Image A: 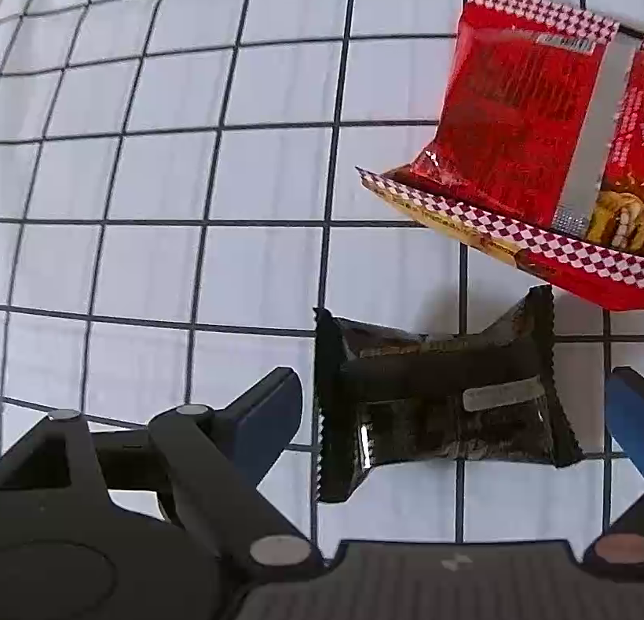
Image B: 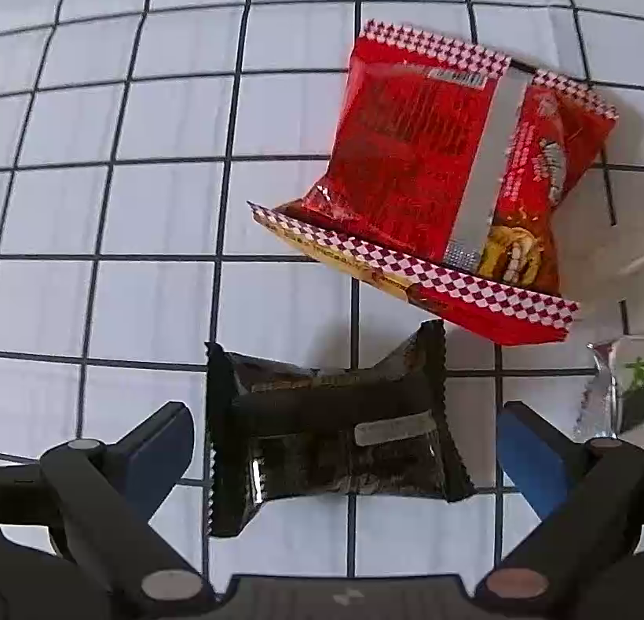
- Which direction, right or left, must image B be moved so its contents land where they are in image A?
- Right.
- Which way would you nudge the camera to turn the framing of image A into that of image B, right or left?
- Right.
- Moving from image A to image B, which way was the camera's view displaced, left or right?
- Right.
